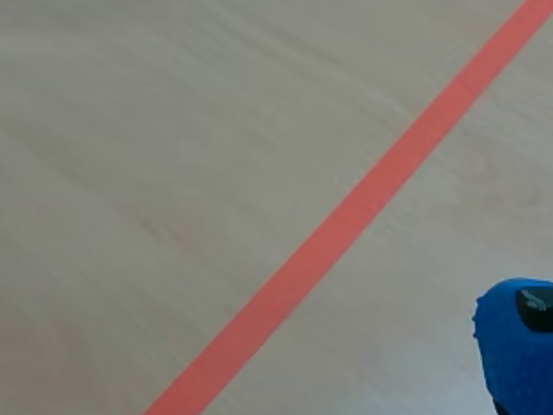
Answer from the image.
How much greater is the camera distance to the spot at pixel (98, 45) than to the spot at pixel (212, 278) in centimeters? About 10.2 cm
Range to the spot at pixel (483, 290) in centimeters? About 35.0 cm
Work out how far the spot at pixel (55, 15) is from the camera's viewpoint. In centimeters, please. About 46.8 cm
